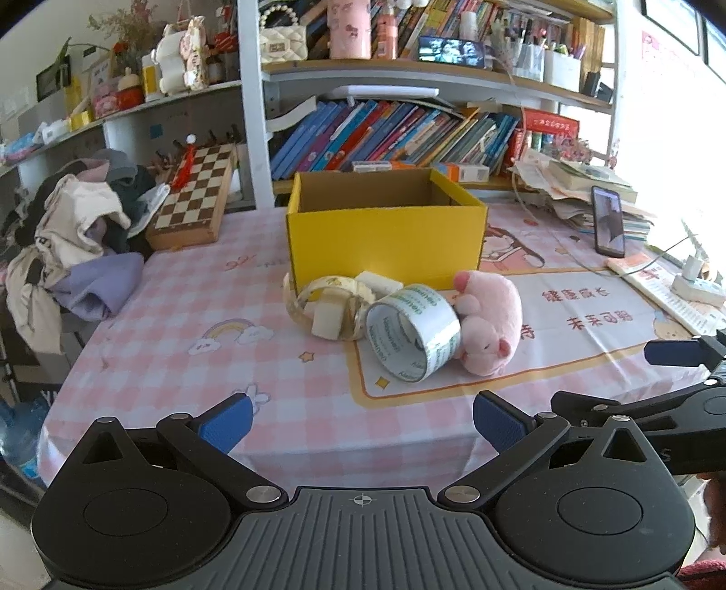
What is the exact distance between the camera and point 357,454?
267 mm

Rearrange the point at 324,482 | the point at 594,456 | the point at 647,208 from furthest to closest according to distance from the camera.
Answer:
the point at 647,208, the point at 324,482, the point at 594,456

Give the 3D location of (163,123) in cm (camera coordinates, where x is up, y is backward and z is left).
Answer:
(58.7, -79.1, 62.1)

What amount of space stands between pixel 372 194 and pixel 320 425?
41.4cm

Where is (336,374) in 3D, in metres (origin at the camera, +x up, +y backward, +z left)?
(-0.060, -0.330, 0.028)

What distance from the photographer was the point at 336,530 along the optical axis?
50 mm

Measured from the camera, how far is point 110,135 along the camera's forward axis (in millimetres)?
596

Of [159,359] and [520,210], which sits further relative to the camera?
[520,210]

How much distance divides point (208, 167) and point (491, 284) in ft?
2.066

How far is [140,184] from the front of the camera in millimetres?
601

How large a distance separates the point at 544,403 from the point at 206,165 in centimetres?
75.0

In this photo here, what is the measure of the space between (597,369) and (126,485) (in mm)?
418

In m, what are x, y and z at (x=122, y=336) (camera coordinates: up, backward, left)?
(-0.031, -0.372, 0.326)

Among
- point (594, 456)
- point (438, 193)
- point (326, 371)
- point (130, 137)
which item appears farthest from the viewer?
point (130, 137)

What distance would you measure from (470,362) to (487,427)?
0.618 ft

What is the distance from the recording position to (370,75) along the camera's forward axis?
67.4 centimetres

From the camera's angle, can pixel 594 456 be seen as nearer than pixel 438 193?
Yes

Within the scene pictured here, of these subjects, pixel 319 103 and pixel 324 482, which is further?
pixel 319 103

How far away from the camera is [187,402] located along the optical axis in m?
0.295

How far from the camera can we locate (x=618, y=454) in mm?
71

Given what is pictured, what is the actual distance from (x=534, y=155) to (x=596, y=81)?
0.307 m

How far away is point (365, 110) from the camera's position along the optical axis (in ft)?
2.288

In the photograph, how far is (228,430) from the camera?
110 millimetres
